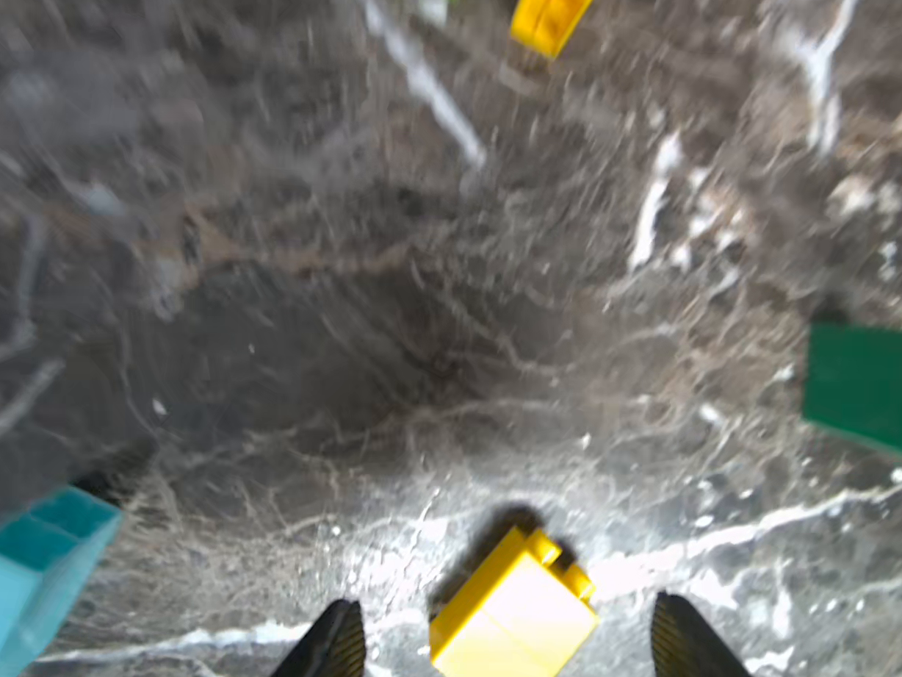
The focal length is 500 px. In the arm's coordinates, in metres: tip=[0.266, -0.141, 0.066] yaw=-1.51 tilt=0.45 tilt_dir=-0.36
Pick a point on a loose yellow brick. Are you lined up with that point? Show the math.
Loose yellow brick: at (514, 635)
Where the gripper would land: (465, 505)
Error right in the image ≈ 0.011 m
Error up in the image ≈ -0.031 m
Image right, in the arm's axes = (cos(yaw), sin(yaw)) = (cos(-1.51), sin(-1.51)) = (0.061, -0.998)
Image up, in the arm's axes = (-sin(yaw), cos(yaw)) = (0.998, 0.061)
Move = error right · image right + error up · image up = 0.011 · (0.061, -0.998) + (-0.031) · (0.998, 0.061) = (-0.030, -0.013) m
Goal = tip + move = (0.266, -0.141) + (-0.030, -0.013) = (0.236, -0.154) m
Length of the move = √((-0.030)² + (-0.013)²) = 0.033 m
Lined up (within 0.02 m)? 0.033 ≥ 0.02, so no
